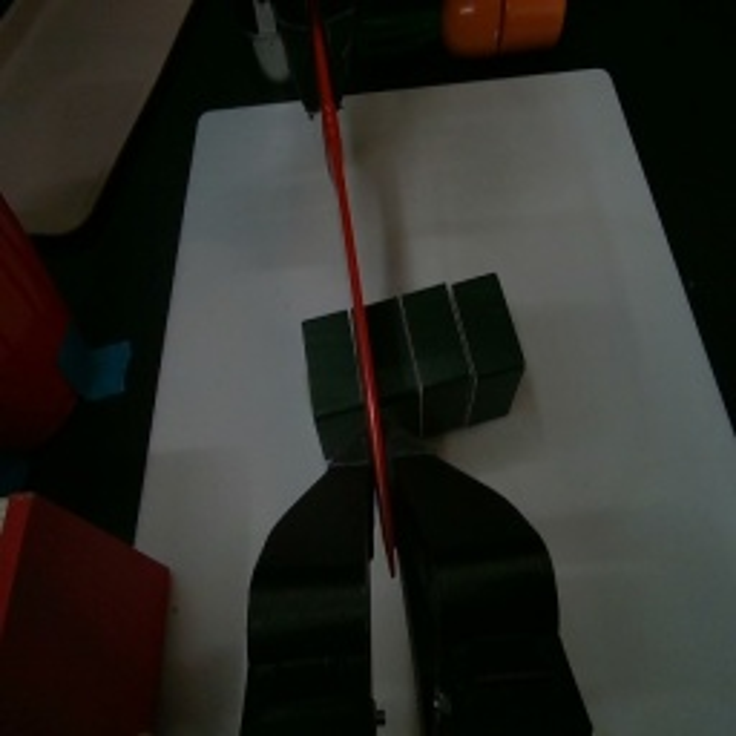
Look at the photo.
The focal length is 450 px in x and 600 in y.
**The white cutting board at 573,231 to the surface at 222,300, how far? Use a full sentence.**
The distance of the white cutting board at 573,231 from the surface at 222,300 is about 170 mm.

**I want to know how far the surface at 619,61 is from the surface at 679,194. Use a full sentence.**
The direct distance between the surface at 619,61 and the surface at 679,194 works out to 75 mm.

**what depth is the white cutting board at 573,231 at
Use a full sentence.**
From the viewpoint of this photo, the white cutting board at 573,231 is 210 mm away.

**What's the depth of the surface at 619,61 in this frame? Use a full sentence.**
The distance between the lens and the surface at 619,61 is 246 mm.

**I'd like to know the distance between the surface at 656,654 and the surface at 389,41. Use a full sentence.**
The surface at 656,654 and the surface at 389,41 sit about 254 mm from each other.

**I'm trying to figure out if the surface at 389,41 or the surface at 656,654 is closer to the camera. Which? Use a full sentence.**
Between the surface at 389,41 and the surface at 656,654, the one that comes first in depth is the surface at 656,654.

